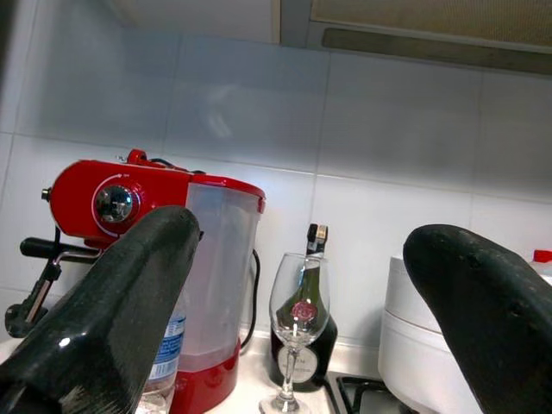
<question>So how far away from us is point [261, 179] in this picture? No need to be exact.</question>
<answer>61 centimetres</answer>
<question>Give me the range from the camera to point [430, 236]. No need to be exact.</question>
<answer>9 centimetres</answer>
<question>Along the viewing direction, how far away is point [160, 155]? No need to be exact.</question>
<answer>62 centimetres</answer>
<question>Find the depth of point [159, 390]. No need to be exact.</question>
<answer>29 centimetres</answer>
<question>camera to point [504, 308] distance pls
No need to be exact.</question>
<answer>7 centimetres</answer>
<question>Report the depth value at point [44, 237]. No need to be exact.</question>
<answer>62 centimetres</answer>
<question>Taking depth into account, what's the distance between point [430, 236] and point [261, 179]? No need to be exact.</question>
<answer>53 centimetres</answer>
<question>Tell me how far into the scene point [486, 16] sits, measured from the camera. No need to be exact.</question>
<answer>49 centimetres</answer>
